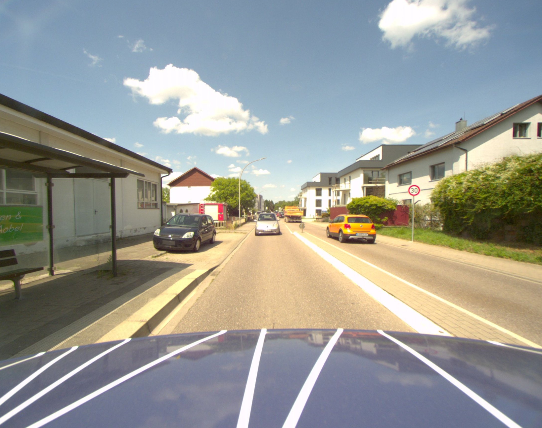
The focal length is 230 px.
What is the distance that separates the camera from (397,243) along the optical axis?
12353 millimetres

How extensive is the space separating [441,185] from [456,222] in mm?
1856

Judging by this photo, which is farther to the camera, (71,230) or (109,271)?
(71,230)

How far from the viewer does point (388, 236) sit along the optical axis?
14.8 m

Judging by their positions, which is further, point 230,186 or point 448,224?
point 230,186

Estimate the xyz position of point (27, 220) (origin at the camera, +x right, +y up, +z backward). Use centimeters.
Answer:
(-826, -22, -741)

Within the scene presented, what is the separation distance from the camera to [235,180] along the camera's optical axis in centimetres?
3753

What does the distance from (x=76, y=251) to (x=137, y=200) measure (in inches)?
224

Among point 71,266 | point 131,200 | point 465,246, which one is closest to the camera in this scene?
point 71,266

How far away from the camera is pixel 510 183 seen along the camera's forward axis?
7672mm

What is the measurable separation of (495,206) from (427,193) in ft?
53.0

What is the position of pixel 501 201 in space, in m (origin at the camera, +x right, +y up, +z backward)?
(7.87, 0.42, -7.98)

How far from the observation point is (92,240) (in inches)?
402

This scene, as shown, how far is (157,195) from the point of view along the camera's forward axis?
16.8 meters

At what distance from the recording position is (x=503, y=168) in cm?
836

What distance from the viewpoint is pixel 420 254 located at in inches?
364

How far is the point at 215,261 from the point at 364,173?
153 feet

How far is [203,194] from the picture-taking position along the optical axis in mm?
40725

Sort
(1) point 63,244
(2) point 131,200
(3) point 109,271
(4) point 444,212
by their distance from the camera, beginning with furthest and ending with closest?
(2) point 131,200
(4) point 444,212
(1) point 63,244
(3) point 109,271

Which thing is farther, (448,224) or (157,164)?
(157,164)

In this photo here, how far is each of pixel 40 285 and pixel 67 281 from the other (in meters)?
0.44

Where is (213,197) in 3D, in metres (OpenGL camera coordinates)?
(-9.50, 2.64, -36.95)

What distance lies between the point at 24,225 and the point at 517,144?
1212 inches
